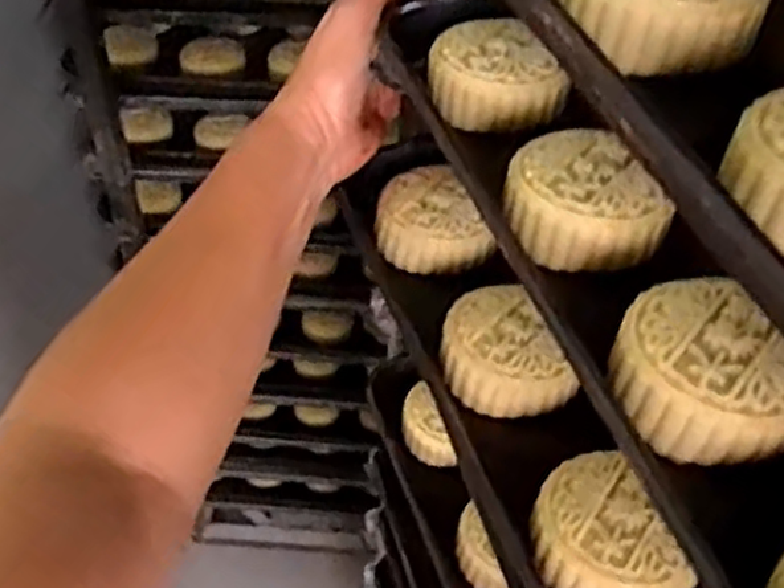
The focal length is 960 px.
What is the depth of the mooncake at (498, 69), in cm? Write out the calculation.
Endpoints: (426, 79), (569, 79)
Actual size ~ 6.8 cm
Size in pixels = 569 - 426 = 143 px
Distance = focal length * actual size / size in pixels = 960 * 6.8 / 143 = 45.7 cm
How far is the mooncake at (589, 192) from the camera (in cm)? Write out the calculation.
Endpoints: (504, 205), (674, 205)
Actual size ~ 6.9 cm
Size in pixels = 674 - 504 = 170 px
Distance = focal length * actual size / size in pixels = 960 * 6.9 / 170 = 39.0 cm
